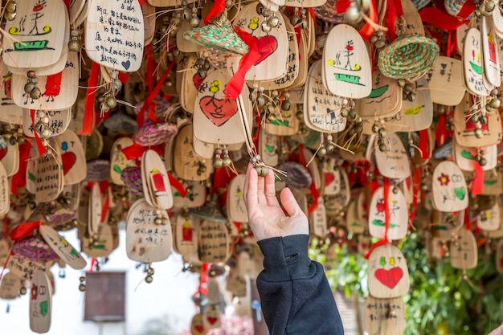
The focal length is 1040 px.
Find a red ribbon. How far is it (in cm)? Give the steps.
Position in the image: (90, 100)
Opposite edges: (85, 135), (96, 63)
Size in the image = √((96 − 85)² + (135 − 63)²) = 73 px
Real size ≈ 12.2 cm
Distance from the camera = focal length × real size / size in the image = 1040 × 12.2 / 73 = 173.8 cm
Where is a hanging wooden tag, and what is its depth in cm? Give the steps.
Position in the image: (264, 45)
Opposite edges: (252, 3), (273, 79)
Size in the image = √((273 − 252)² + (79 − 3)²) = 79 px
Real size ≈ 11.8 cm
Distance from the camera = focal length × real size / size in the image = 1040 × 11.8 / 79 = 155.3 cm
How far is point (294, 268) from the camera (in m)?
1.40
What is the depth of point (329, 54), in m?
1.63
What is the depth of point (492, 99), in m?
1.74
